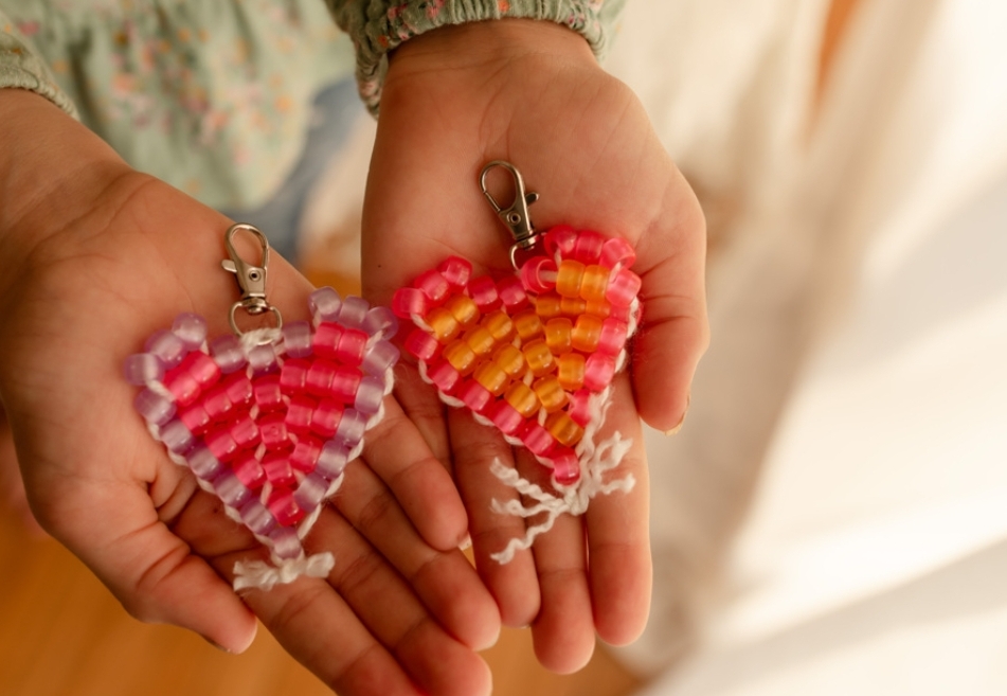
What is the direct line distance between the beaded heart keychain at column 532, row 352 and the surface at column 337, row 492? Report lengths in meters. about 0.066 metres
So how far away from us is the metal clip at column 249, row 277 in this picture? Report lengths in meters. about 0.349 metres
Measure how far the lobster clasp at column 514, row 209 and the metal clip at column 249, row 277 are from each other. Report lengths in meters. about 0.075 metres
